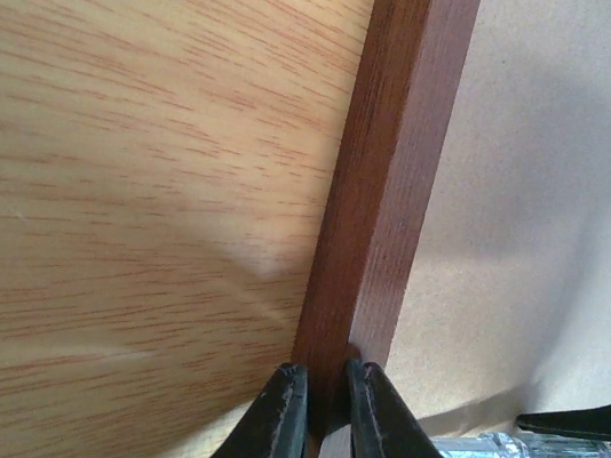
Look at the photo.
depth of the point at 402,348: 12.2 centimeters.
the point at 322,225 distance from viewpoint: 9.8 centimeters.
sensor-to-point at 64,250 distance: 6.9 centimeters.
